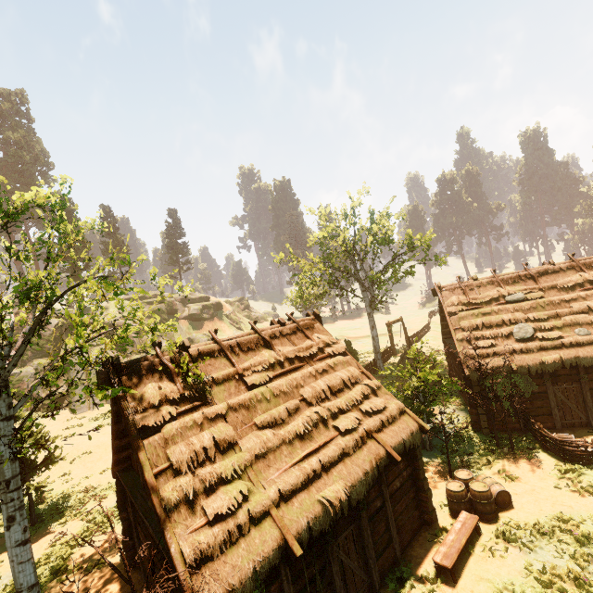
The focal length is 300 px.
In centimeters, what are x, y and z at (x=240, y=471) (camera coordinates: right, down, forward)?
(-141, 440, 746)

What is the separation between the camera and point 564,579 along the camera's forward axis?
304 inches

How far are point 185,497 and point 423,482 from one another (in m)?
8.10

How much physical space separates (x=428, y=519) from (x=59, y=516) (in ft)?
61.1

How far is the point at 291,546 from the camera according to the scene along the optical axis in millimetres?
6379

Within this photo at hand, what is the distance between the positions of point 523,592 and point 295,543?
6310mm

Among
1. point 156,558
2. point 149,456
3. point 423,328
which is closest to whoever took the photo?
point 149,456

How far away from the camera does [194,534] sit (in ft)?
20.1

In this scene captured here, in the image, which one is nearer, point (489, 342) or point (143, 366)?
point (143, 366)

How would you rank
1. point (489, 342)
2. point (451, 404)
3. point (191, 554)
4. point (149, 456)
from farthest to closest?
point (451, 404), point (489, 342), point (149, 456), point (191, 554)

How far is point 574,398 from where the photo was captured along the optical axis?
14.4m

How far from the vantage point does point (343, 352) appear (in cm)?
1270

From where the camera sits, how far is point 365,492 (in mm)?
8375

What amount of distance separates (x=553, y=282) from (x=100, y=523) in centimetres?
2686

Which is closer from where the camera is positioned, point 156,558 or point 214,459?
point 214,459

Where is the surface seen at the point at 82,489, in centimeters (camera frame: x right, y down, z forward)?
(-1310, 1180, 1811)

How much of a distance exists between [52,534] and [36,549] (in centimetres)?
97

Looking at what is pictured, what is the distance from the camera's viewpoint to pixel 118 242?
1989 inches

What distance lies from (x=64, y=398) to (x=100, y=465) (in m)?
14.2

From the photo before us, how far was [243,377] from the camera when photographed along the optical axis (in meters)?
9.79

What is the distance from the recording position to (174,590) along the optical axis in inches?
271

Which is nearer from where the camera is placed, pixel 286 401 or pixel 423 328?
pixel 286 401

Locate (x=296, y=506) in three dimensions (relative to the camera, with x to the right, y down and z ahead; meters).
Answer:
(0.01, 5.10, 7.20)
